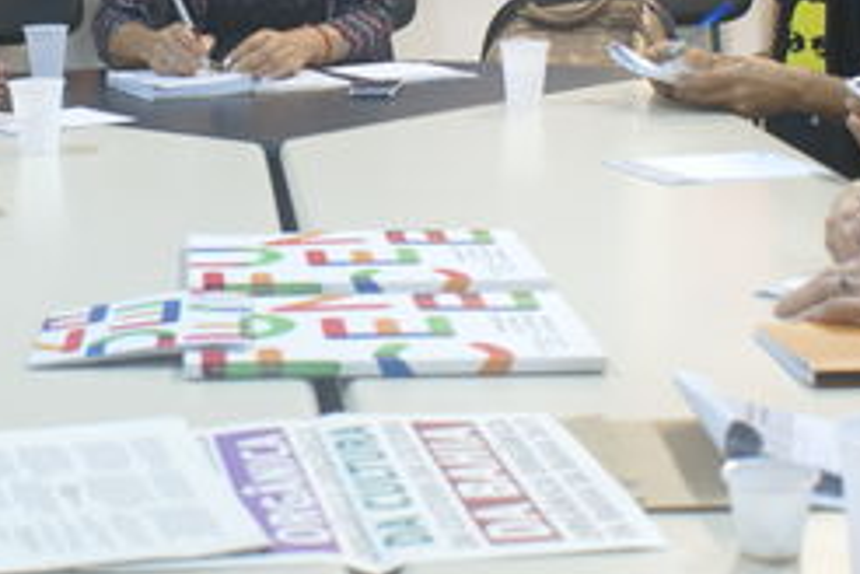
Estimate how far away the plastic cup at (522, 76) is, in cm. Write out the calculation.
Opposite edges: (522, 36), (522, 108)
Real span ≈ 9.9 cm
Span in the image = 108 - 36 = 72 px
Focal length ≈ 1920 px
Depth = focal length × real span / span in the image = 1920 × 9.9 / 72 = 264.0 cm
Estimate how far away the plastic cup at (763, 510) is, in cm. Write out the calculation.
Opposite edges: (769, 456), (769, 564)
Real span ≈ 5.8 cm
Span in the image = 564 - 456 = 108 px
Depth = focal length × real span / span in the image = 1920 × 5.8 / 108 = 103.1 cm
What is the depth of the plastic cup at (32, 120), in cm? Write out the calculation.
Opposite edges: (35, 76), (35, 155)
Real span ≈ 9.7 cm
Span in the image = 155 - 76 = 79 px
Depth = focal length × real span / span in the image = 1920 × 9.7 / 79 = 235.7 cm
